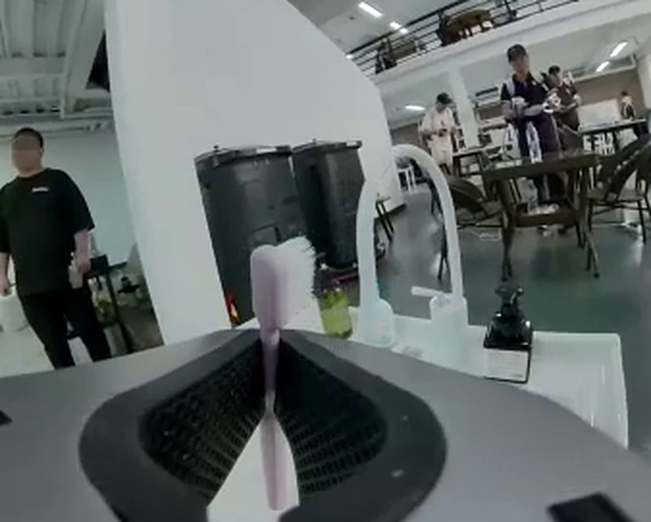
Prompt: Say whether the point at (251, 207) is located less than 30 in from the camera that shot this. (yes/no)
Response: No

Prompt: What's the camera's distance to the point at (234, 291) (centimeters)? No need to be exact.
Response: 139 cm

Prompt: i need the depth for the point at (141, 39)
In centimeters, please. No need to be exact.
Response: 75 cm

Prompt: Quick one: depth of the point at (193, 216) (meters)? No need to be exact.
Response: 1.04 m

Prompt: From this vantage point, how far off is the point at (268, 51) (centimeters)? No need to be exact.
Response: 196 cm

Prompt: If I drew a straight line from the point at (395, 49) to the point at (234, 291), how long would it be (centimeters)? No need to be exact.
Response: 561 cm

